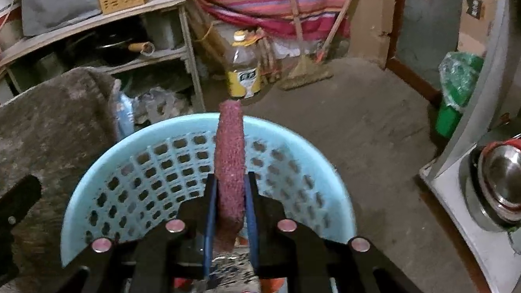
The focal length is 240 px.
Would a finger opening of 6 centimeters be wide enough for the bottle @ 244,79?
no
Holding the camera still, in which sideways direction must the light blue basket @ 135,187 be moved to be centred in the image?
right
Destination is the bottle. Moving the light blue basket @ 135,187 there: closer to the camera or farther from the camera?
farther
right or left: where does the bottle have to go to get to the light blue basket @ 135,187?
left
